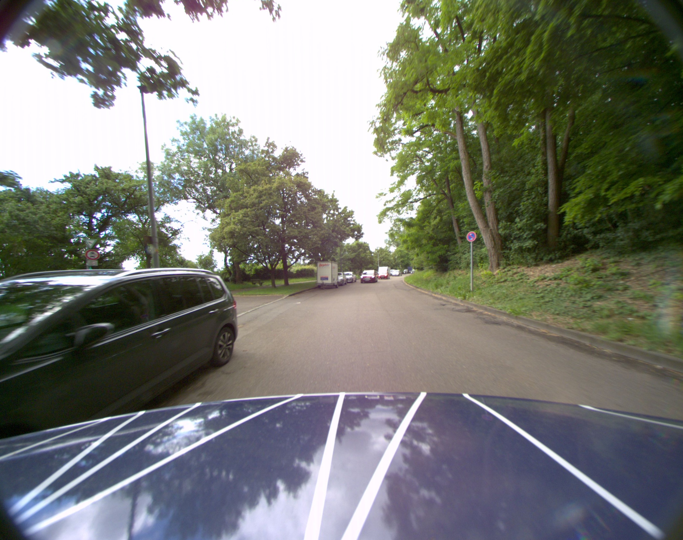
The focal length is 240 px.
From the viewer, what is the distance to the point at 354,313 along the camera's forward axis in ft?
29.0

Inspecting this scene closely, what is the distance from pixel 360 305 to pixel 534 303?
614 centimetres

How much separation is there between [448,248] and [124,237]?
90.7 ft

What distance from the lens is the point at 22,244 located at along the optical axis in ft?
55.4

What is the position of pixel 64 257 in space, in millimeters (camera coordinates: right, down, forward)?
(-21900, -1196, 18866)

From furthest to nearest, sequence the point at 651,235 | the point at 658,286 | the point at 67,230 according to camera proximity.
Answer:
1. the point at 67,230
2. the point at 651,235
3. the point at 658,286

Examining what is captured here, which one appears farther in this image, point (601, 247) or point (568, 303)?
point (601, 247)

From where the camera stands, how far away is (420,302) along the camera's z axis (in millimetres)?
11220

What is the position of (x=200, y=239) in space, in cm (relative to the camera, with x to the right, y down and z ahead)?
(-1808, -427, 3051)

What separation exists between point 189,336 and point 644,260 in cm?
1122

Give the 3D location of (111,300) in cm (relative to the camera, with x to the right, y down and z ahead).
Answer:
(-231, 28, 240)

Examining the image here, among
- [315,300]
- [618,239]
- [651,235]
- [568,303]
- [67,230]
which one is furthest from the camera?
[67,230]

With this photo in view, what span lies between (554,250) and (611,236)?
1.76 meters

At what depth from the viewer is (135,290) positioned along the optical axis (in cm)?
268

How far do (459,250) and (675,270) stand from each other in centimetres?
1111

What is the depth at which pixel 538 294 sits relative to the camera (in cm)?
756

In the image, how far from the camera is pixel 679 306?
4.56 meters

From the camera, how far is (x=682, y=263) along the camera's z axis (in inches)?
230

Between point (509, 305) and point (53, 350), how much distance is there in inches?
376

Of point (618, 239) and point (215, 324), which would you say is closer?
point (215, 324)

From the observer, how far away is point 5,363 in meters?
1.60

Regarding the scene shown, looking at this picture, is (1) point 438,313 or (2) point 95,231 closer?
(1) point 438,313

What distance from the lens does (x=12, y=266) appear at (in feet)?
60.0
